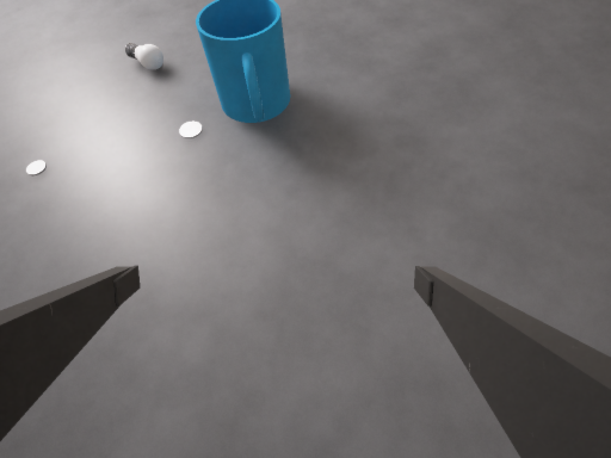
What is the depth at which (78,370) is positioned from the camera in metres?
0.27

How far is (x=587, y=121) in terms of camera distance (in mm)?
373

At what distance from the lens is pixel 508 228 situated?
12.35 inches

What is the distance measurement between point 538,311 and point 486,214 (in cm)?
8.9

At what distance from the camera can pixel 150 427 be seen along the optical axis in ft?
0.82

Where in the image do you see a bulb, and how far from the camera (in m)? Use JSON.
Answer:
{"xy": [146, 55], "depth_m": 0.441}

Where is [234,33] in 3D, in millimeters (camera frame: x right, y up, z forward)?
(-74, 204, 394)

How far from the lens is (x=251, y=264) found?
0.31 meters

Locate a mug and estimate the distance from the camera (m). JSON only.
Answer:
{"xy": [245, 51], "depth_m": 0.334}

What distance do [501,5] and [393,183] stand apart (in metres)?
0.34

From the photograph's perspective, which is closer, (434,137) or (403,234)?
(403,234)

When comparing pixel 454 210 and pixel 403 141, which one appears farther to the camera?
pixel 403 141

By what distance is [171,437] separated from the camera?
0.808 feet

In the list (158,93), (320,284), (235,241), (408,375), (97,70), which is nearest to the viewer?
(408,375)

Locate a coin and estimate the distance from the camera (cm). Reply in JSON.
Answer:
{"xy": [190, 129], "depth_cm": 40.0}

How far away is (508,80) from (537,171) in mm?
130

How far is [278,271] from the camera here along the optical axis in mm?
306

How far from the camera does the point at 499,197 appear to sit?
331 millimetres

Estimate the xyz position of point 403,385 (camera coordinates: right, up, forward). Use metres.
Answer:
(0.066, -0.106, 0.254)

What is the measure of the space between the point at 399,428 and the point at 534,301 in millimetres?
138
